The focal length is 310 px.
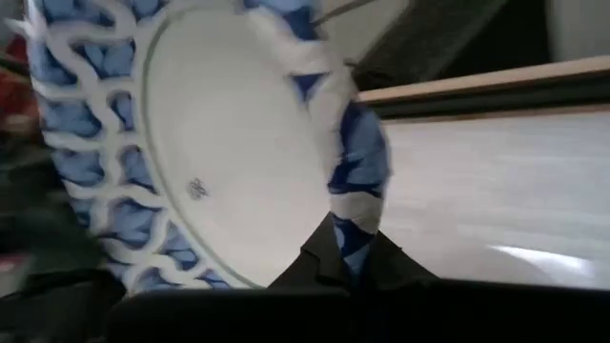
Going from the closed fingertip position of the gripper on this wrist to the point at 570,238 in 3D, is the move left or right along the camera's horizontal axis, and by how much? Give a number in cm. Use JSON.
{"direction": "right", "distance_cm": 18.7}

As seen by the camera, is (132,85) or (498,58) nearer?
(132,85)

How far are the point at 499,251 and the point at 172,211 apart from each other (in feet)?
0.838

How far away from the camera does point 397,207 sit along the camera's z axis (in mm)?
327

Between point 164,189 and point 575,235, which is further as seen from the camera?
point 575,235

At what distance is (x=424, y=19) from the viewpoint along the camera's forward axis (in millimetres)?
741

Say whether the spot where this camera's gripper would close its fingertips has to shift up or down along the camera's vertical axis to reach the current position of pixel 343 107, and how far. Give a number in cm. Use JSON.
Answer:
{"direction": "up", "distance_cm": 3.3}

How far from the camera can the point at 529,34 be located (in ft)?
2.445

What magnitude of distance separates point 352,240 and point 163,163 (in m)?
0.143

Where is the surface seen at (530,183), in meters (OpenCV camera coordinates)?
(0.188, 0.008, 0.258)

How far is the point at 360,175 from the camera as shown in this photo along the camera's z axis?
0.230ft

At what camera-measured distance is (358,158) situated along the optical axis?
69 millimetres

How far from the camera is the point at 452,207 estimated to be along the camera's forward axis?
0.957ft

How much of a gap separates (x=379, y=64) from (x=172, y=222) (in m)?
0.717

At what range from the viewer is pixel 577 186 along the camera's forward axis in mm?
237

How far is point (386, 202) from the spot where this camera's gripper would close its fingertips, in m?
0.241

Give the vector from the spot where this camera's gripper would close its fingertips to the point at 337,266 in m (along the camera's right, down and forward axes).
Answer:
(-0.004, 0.002, -0.042)

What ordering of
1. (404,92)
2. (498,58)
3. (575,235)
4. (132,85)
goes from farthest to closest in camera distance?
1. (498,58)
2. (404,92)
3. (575,235)
4. (132,85)

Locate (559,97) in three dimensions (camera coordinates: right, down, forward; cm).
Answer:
(21.7, -6.6, 26.3)

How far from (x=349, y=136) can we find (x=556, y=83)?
290 millimetres

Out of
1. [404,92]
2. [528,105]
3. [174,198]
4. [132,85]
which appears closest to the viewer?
[132,85]

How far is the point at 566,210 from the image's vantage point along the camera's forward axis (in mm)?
237

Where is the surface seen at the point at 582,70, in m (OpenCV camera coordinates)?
(0.226, -0.085, 0.251)

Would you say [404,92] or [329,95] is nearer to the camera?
[329,95]

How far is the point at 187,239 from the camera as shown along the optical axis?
18.5 centimetres

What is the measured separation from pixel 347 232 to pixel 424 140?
28.9 cm

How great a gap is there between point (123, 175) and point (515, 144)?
12.25 inches
